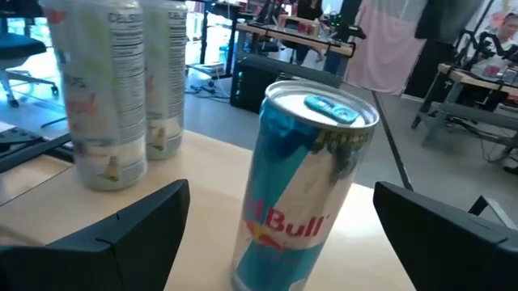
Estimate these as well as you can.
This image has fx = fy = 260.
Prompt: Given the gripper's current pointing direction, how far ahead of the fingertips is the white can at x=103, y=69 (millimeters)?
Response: 85 millimeters ahead.

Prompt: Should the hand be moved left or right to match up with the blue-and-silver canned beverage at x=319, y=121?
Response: Going by the photo, right.

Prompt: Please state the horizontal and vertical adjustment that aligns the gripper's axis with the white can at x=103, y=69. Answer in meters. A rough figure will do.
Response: Move the gripper 0.12 meters left and 0.04 meters up.

